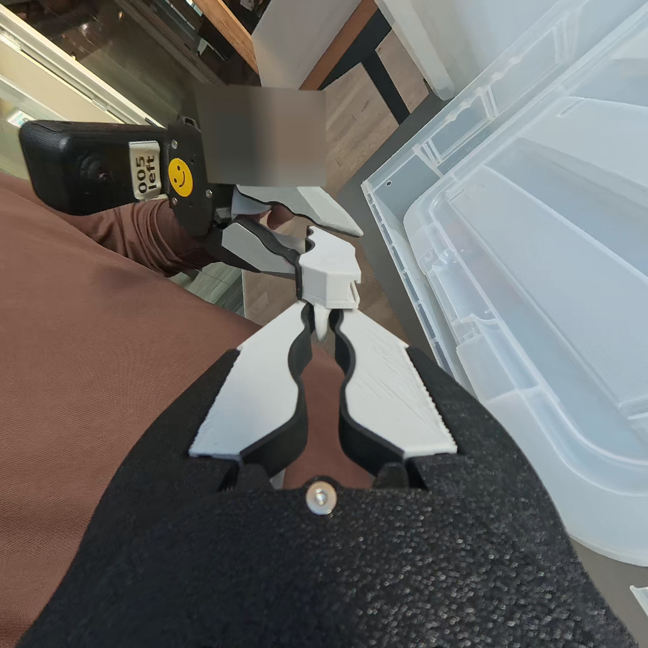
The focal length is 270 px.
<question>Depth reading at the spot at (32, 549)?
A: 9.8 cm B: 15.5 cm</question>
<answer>B</answer>
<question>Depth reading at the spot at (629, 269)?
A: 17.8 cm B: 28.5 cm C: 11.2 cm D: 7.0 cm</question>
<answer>A</answer>
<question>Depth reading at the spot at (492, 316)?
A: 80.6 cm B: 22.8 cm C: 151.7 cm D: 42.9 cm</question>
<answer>B</answer>
